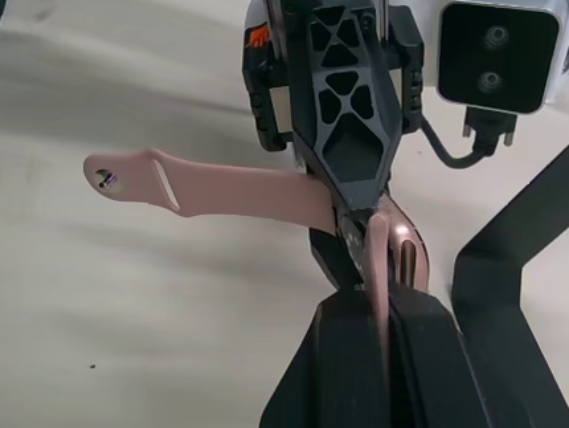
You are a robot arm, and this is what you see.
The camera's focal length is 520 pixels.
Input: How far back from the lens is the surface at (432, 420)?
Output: It's about 0.058 m away.
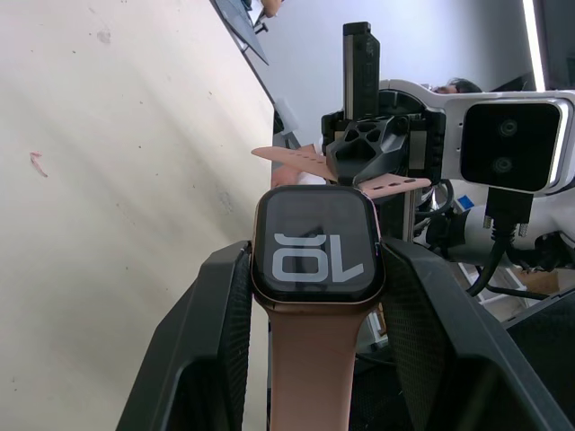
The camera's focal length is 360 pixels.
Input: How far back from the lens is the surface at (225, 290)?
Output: It's about 0.071 m away.
